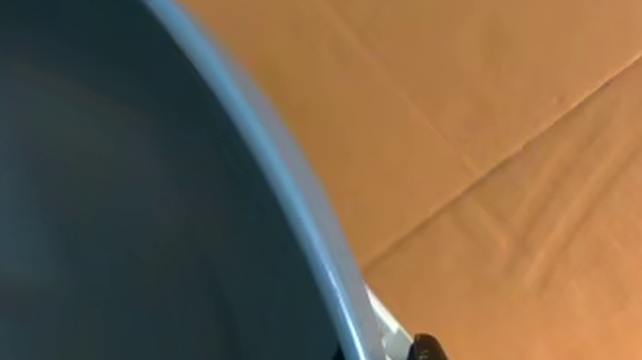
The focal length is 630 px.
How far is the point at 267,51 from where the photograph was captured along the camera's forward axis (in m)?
0.56

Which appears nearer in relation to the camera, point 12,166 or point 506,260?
point 12,166

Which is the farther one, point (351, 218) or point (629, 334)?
point (351, 218)

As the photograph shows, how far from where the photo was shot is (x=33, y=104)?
13.9cm

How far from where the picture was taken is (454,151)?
51.7cm

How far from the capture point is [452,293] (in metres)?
0.56

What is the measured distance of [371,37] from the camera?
0.52 meters

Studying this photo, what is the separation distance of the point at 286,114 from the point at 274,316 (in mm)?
456

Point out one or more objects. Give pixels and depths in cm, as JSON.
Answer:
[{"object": "blue plate", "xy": [12, 203], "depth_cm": 15.0}]

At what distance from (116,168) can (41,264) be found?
3.4cm

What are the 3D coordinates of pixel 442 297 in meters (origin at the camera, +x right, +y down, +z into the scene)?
(0.113, 0.108, 0.569)

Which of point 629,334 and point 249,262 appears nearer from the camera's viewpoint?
point 249,262

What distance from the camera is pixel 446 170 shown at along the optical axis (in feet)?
1.73

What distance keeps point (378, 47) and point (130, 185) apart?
406 mm

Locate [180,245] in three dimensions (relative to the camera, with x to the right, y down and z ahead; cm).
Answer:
(-2.9, 1.4, 13.6)

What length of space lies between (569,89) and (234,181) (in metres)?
0.40

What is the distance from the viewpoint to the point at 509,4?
46.0 cm

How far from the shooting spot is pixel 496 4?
464mm
